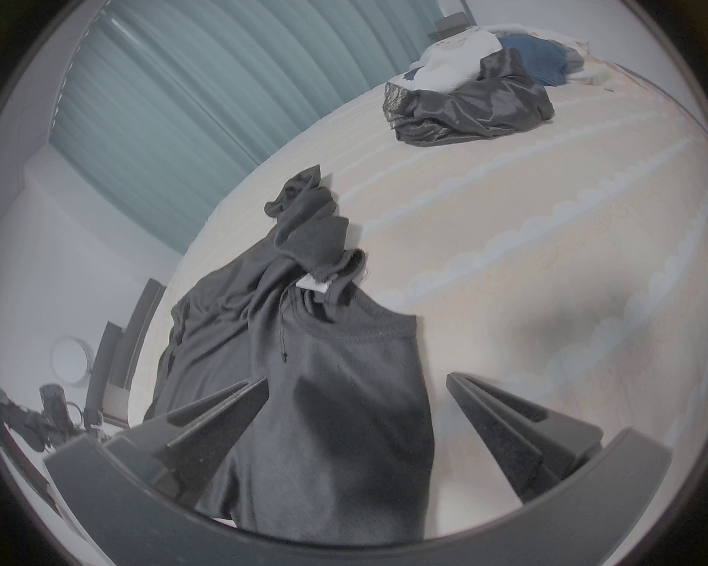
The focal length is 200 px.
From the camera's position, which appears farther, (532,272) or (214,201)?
(214,201)

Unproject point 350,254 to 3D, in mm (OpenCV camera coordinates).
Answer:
(-3, -22, 151)

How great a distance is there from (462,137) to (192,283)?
643 millimetres

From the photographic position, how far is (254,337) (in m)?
0.158

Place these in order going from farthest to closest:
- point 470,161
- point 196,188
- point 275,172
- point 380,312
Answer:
point 196,188 → point 275,172 → point 470,161 → point 380,312

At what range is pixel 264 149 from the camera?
122.8cm

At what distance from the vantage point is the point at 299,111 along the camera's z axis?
40.90 inches

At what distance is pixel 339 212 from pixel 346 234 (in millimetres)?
57

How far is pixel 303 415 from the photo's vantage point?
0.108 metres

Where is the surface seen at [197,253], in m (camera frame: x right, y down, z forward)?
(-0.602, -0.111, 0.624)

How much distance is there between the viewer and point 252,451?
112 millimetres

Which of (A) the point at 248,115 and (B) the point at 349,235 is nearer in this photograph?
(B) the point at 349,235

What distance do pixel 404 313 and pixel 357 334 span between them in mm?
31

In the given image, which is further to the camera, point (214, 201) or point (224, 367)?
point (214, 201)

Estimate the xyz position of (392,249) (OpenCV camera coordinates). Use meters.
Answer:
(0.029, -0.026, 0.146)

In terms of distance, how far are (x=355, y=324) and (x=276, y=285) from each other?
3.37 inches

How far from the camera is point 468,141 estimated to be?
0.165 metres

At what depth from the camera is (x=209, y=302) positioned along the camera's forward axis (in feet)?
0.926

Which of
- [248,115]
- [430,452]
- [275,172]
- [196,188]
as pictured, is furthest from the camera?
[196,188]

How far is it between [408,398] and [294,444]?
0.082 meters

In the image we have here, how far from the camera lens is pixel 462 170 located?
149mm

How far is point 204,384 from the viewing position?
0.187 metres

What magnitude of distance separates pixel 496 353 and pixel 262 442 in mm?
164
